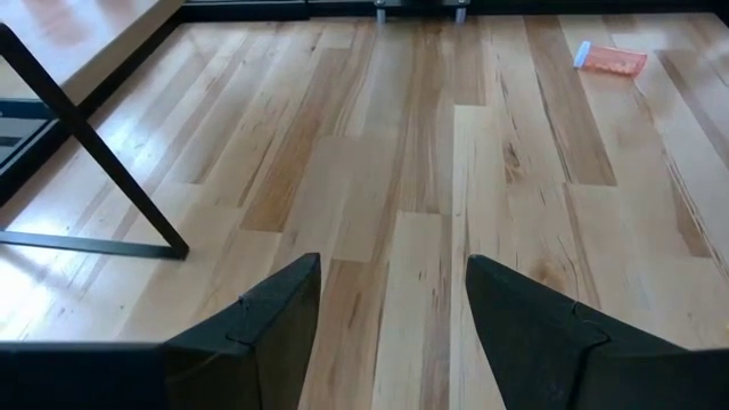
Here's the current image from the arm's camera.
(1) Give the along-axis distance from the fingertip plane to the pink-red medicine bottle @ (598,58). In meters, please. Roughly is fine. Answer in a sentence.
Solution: The forward distance from the fingertips along the tool axis to the pink-red medicine bottle @ (598,58) is 0.33 m.
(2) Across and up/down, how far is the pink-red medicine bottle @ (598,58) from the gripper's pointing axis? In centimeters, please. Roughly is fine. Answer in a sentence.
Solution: The sideways and vertical offset from the gripper's axis to the pink-red medicine bottle @ (598,58) is 24 cm to the right and 7 cm up.
